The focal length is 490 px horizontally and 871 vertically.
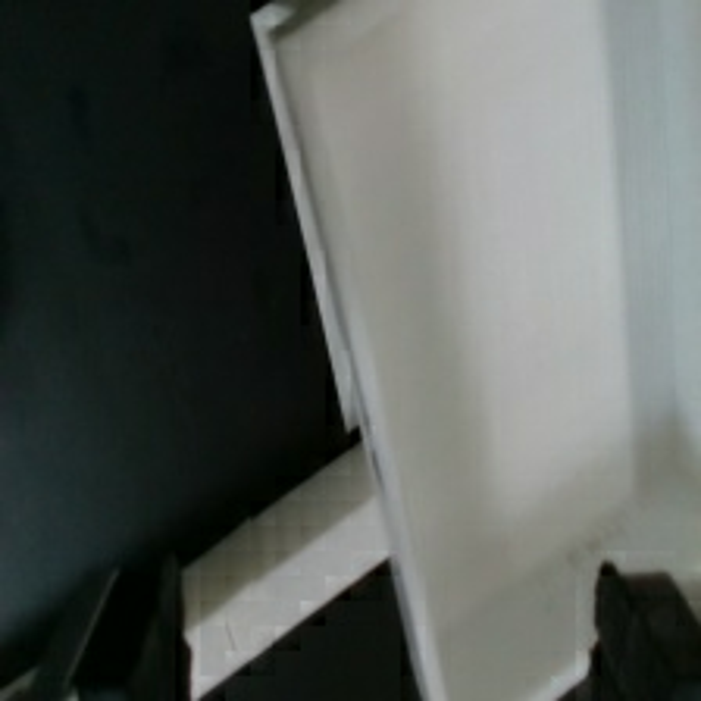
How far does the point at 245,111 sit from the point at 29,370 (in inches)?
4.20

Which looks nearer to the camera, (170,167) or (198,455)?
(170,167)

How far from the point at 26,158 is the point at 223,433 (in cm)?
9.8

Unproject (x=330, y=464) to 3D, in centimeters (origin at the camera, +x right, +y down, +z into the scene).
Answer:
(-1.3, 3.3, 24.3)

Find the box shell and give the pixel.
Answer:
(470, 345)

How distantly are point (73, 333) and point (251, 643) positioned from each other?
0.10 metres

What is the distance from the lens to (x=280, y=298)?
0.22m

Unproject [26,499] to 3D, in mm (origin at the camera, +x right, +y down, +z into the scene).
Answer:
(-142, 37, 213)

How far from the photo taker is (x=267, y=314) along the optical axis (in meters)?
0.22

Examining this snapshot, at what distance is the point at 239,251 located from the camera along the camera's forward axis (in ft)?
0.70

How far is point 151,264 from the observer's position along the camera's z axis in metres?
0.21

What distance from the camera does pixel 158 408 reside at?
0.22m

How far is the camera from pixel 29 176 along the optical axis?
0.619 feet

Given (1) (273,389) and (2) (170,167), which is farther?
(1) (273,389)

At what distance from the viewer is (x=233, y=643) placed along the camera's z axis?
0.21 metres

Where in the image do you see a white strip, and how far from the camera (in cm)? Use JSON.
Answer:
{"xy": [283, 552], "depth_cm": 21.7}

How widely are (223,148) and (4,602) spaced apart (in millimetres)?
152

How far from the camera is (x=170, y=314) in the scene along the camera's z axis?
0.21 m
